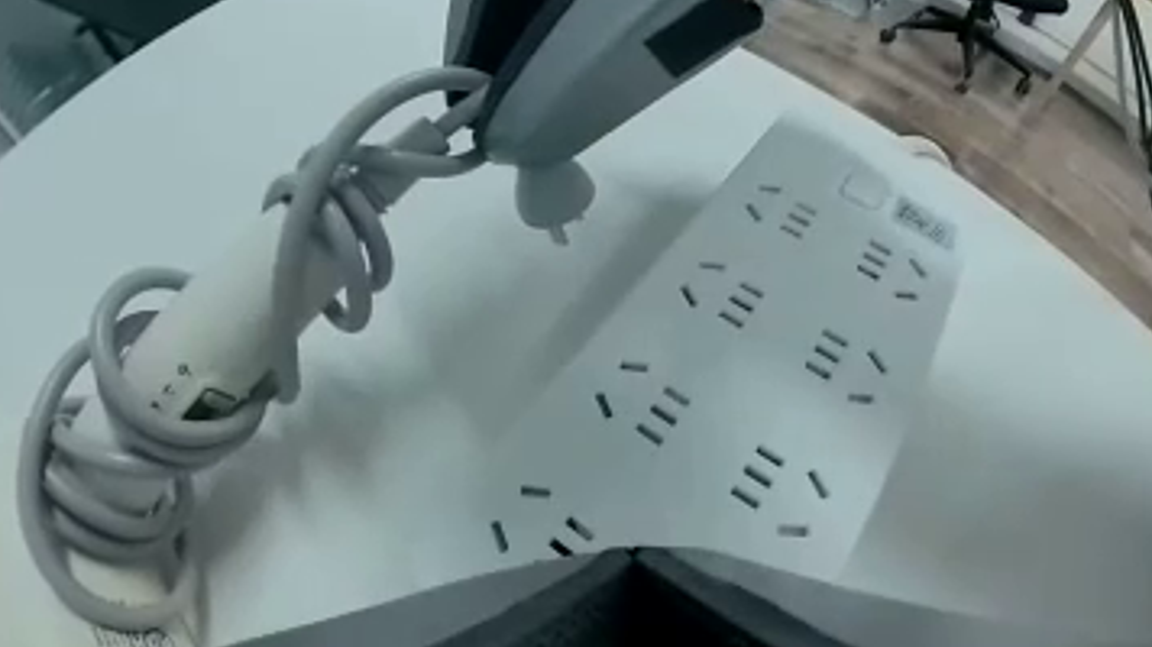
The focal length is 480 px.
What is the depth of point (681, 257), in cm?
15.0
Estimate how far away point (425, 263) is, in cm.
19.5
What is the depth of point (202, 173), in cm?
22.7
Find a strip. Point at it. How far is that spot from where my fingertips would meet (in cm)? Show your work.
Where the fingertips would meet: at (655, 534), depth ≈ 11.0 cm
Strip: at (768, 360), depth ≈ 13.3 cm
Ahead = object depth - fingertip depth = 13.3 - 11.0 = 2.3 cm
Right of the fingertips ≈ 3.3 cm
Down from the fingertips ≈ -4.0 cm
Straight-line distance = √(ahead² + right² + down²) = √(2.3² + 3.3² + (-4.0)²) = 5.7 cm
